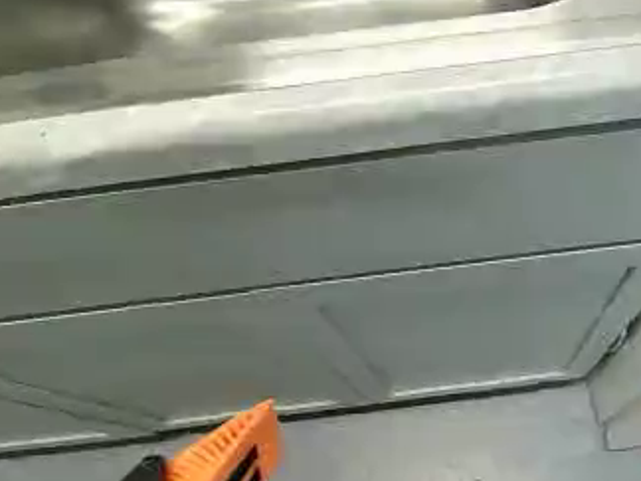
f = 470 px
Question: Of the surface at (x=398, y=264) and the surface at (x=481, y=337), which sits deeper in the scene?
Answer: the surface at (x=481, y=337)

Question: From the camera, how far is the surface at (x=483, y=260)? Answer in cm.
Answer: ~44.1 cm

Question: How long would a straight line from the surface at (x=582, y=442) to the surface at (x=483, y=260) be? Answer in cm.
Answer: ~69.8 cm

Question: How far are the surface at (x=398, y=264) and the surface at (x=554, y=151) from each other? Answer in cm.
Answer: ~18.7 cm

